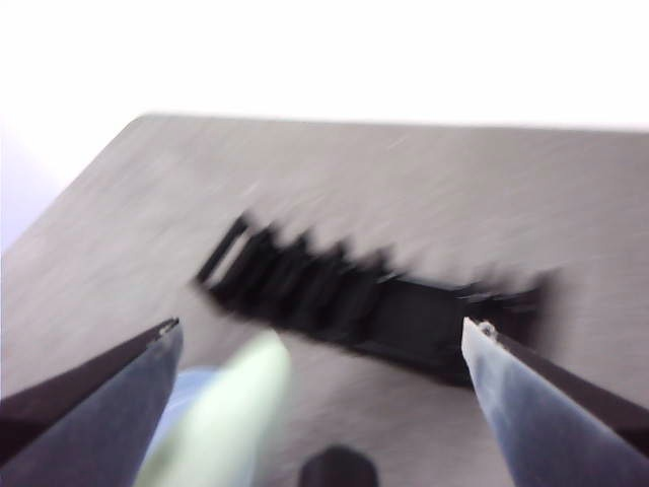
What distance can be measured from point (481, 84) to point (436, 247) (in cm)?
26.2

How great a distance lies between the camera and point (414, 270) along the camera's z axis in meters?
0.584

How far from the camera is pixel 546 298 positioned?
44.4 centimetres

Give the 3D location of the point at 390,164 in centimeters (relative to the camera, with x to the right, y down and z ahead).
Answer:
(9.1, -12.1, 71.6)

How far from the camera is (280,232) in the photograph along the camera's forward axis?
2.248ft

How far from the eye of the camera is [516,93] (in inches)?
26.07

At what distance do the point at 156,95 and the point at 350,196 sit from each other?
0.548m

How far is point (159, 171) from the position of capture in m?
0.869

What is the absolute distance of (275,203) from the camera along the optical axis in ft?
2.396

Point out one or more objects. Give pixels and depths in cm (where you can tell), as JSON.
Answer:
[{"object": "green plate", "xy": [223, 426]}, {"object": "rack", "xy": [365, 299], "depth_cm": 53.8}]

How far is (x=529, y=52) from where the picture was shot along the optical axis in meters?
0.607

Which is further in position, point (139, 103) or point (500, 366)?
point (139, 103)

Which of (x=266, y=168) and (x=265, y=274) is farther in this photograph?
(x=266, y=168)

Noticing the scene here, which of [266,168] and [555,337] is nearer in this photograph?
[555,337]

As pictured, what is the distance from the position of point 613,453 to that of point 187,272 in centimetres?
66.7

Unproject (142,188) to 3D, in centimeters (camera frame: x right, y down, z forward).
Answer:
(-35.3, -10.0, 85.1)

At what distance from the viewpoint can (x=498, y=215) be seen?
603 mm

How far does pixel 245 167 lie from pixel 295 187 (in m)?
0.120
